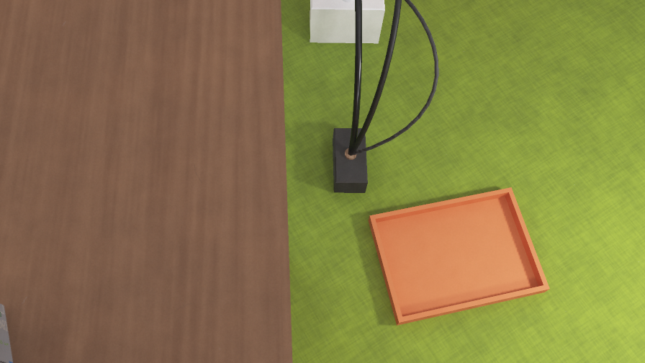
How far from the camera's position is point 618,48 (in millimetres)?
1171

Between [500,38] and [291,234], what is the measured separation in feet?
1.81

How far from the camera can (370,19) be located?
108.8 cm

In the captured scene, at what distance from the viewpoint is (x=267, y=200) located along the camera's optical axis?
0.32m

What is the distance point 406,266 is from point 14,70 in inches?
28.68

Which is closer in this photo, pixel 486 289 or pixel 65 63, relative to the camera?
pixel 65 63

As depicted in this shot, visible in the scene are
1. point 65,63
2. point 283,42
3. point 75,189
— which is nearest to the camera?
point 75,189

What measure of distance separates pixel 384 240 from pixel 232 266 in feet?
2.32

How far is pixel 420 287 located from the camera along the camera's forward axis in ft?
3.16

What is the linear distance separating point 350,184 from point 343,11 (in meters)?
0.31

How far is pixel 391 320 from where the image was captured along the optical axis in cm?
94.3

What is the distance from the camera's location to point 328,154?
1.05m

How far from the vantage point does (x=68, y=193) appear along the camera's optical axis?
31.3 centimetres

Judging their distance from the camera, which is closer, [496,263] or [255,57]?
[255,57]

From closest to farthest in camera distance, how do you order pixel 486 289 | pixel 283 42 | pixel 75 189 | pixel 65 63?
pixel 75 189 → pixel 65 63 → pixel 486 289 → pixel 283 42

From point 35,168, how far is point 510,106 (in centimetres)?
93.4

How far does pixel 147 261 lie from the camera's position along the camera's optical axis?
0.987 feet

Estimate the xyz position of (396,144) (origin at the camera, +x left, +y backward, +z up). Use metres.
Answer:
(-0.127, -1.068, 0.064)

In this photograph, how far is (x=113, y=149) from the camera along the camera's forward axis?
12.77 inches

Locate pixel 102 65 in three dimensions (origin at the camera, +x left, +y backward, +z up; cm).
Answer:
(12.2, -34.5, 6.5)

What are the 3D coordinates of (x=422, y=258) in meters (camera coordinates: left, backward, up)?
(-0.159, -0.982, -0.122)

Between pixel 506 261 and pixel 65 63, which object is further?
pixel 506 261

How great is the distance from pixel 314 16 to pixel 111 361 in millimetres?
881
